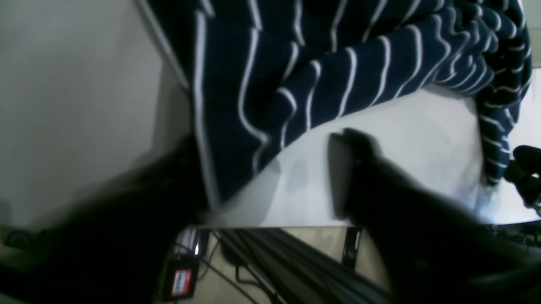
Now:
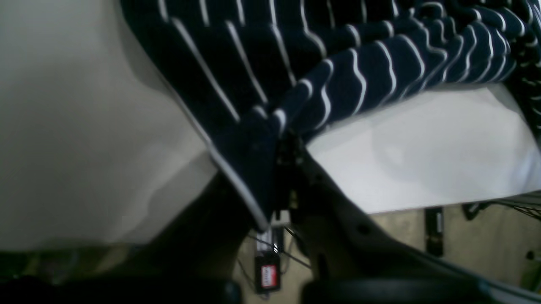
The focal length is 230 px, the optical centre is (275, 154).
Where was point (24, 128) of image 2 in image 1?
out of view
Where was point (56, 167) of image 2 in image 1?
out of view
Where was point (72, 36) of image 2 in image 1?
out of view
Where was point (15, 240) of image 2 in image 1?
out of view
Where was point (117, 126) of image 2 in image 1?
out of view
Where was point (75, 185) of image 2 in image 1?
out of view
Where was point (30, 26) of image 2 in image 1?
out of view
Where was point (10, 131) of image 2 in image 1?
out of view
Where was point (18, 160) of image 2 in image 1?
out of view
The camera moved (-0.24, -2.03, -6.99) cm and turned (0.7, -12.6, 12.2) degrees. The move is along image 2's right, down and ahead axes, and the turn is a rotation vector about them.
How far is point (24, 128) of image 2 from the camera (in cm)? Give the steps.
In image 1: out of view, so can't triangulate
Depth ≈ 12.8 cm
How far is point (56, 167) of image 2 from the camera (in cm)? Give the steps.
In image 1: out of view, so can't triangulate
Depth ≈ 13.5 cm
